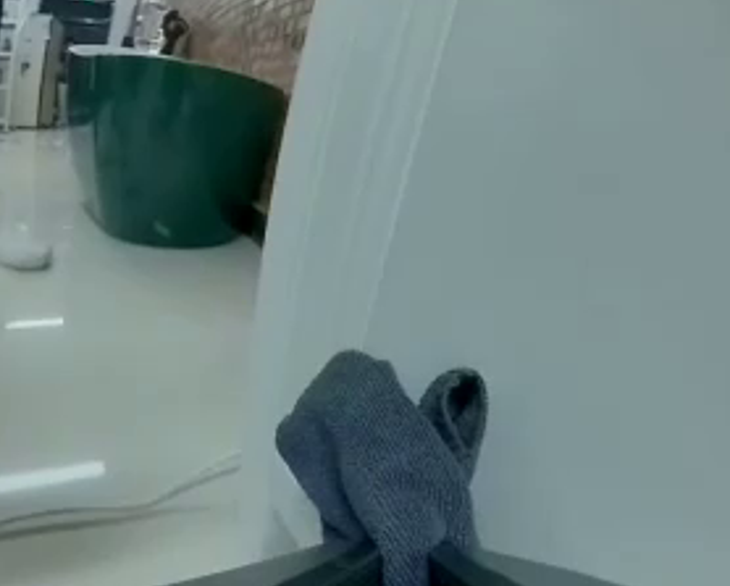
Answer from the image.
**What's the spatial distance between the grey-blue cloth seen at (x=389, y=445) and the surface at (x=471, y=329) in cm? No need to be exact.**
5

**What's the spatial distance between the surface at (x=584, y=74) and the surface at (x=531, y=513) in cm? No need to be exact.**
13

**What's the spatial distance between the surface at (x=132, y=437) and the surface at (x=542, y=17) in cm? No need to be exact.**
60

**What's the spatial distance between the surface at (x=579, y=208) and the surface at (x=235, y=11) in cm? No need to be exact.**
240

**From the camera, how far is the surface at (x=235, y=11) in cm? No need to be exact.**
186

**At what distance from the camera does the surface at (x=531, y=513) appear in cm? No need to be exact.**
10

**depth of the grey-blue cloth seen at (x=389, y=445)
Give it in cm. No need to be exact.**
10

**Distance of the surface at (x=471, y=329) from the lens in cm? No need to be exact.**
12

